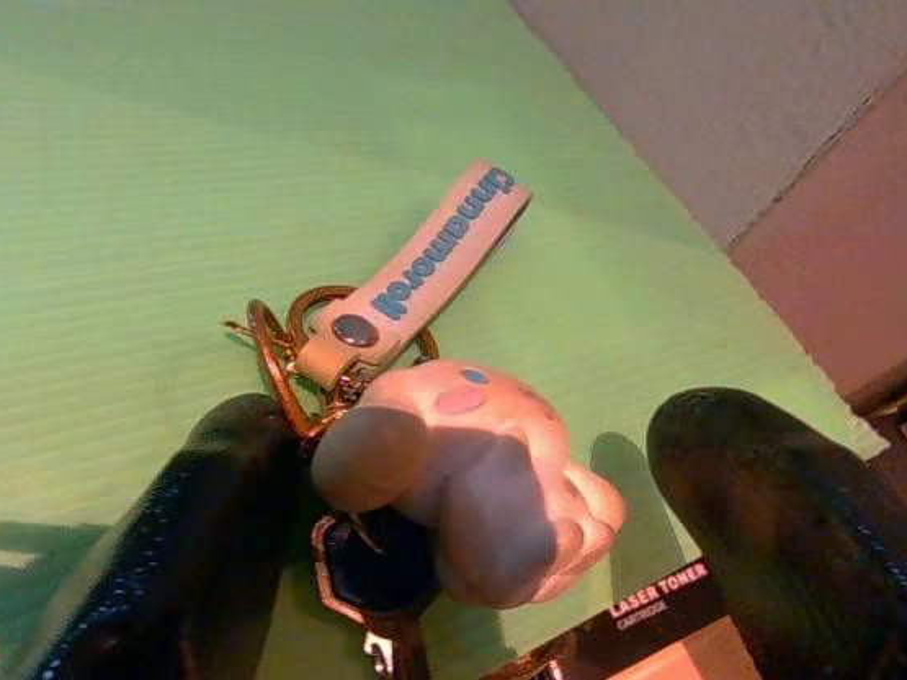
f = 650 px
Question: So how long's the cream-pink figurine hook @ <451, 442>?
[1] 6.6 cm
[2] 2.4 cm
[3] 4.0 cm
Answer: [3]

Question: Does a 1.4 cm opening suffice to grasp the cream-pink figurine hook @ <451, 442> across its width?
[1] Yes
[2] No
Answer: [2]

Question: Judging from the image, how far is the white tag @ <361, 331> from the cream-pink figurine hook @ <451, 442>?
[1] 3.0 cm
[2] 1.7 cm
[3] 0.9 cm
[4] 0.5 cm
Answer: [1]

